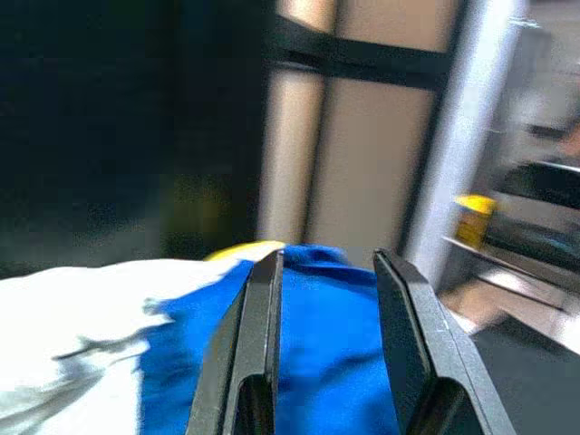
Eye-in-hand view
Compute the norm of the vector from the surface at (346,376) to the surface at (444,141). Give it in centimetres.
98.6 centimetres
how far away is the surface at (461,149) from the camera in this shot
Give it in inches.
44.5 inches
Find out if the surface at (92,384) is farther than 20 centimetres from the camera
Yes
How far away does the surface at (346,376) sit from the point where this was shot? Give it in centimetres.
22.3 centimetres
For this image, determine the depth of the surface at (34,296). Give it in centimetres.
28.1 centimetres
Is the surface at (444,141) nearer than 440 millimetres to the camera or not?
No
